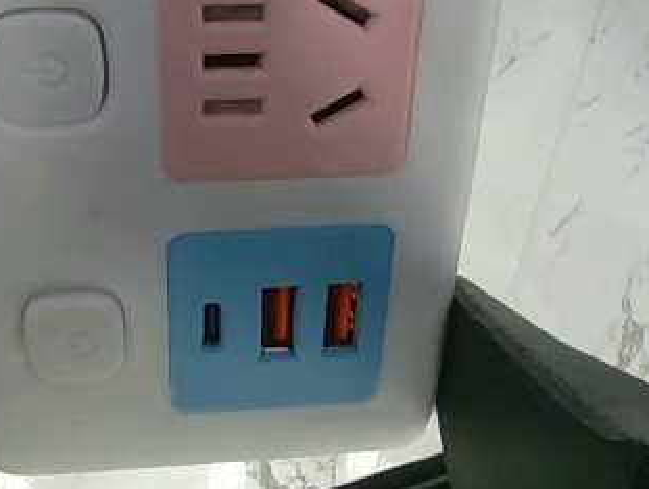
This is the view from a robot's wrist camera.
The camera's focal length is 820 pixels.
- foreground pick, the surface at <88, 164> vs the surface at <441, 471>: surface at <88, 164>
- depth at the surface at <458, 404> (metres): 0.137
- the surface at <138, 431> to the surface at <236, 241> straight line (metres): 0.038
